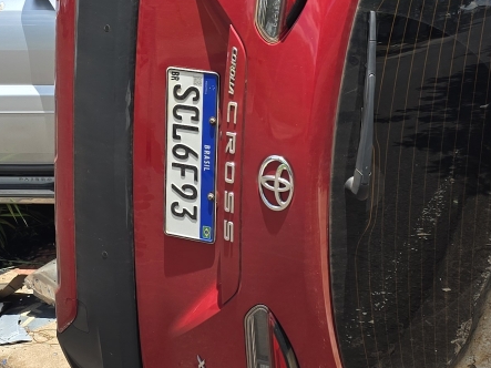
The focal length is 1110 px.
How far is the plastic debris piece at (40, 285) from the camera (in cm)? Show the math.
Endpoints: (52, 259), (52, 306)
Physical size ≈ 21.0 cm
Size in pixels = 306 − 259 = 47 px
Distance = focal length × physical size ÷ size in pixels = 1110 × 21.0 ÷ 47 = 496.0 cm
